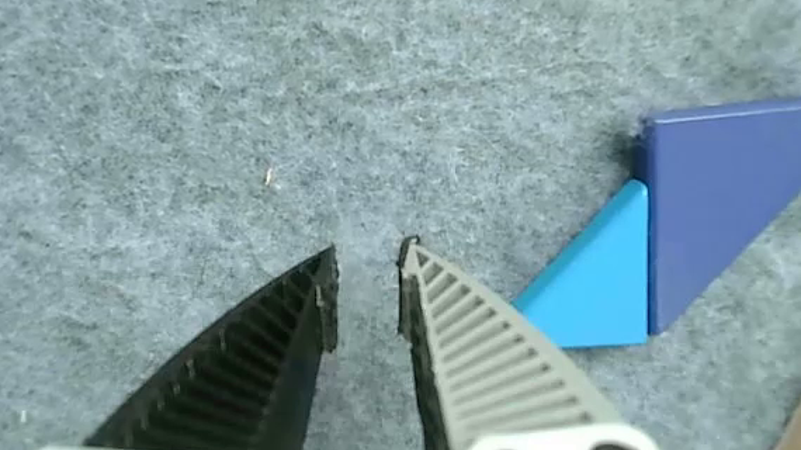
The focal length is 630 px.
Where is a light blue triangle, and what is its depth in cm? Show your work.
Location: (588, 301)
Opposite edges: (574, 240), (647, 310)
Span in pixels = √((647 − 574)² + (310 − 240)²) = 101 px
Real span ≈ 2.0 cm
Distance = focal length × real span ÷ span in pixels = 630 × 2.0 ÷ 101 = 12.5 cm
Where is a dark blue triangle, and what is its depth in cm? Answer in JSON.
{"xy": [723, 168], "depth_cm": 12.6}
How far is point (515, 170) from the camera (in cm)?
13.6
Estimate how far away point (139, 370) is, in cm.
14.7
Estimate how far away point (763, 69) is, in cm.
13.1
